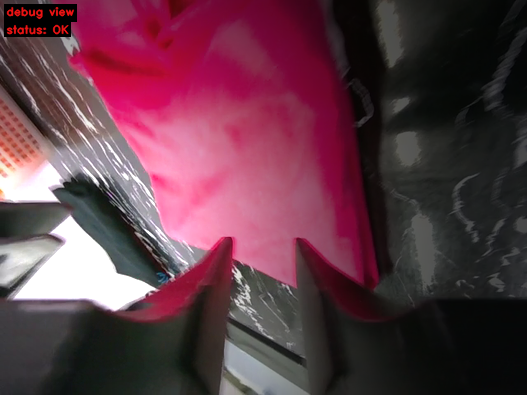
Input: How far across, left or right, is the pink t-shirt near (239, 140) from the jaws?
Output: Left by 15 millimeters
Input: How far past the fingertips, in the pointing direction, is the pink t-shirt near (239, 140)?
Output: About 72 millimeters
